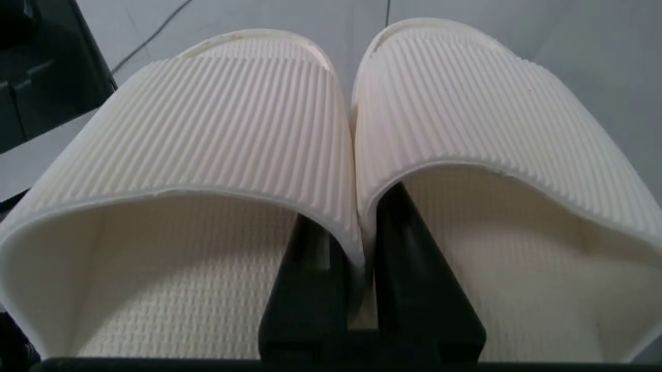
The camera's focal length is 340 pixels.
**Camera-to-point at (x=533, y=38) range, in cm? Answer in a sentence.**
Its depth is about 35.2 cm.

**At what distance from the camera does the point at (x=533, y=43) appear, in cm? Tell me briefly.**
35.0 cm.

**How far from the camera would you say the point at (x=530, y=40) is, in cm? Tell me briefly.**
35.2 cm from the camera.

